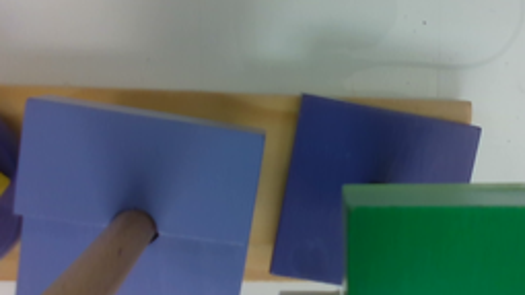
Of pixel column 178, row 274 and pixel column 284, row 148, pixel column 178, row 274 is higher.
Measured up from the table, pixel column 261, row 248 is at 2.0 centimeters.
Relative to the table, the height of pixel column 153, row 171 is 8.8 centimeters.
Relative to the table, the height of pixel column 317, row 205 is 3.3 centimeters.
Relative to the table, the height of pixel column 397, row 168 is 3.5 centimeters.
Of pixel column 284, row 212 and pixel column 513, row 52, pixel column 284, row 212 is higher.
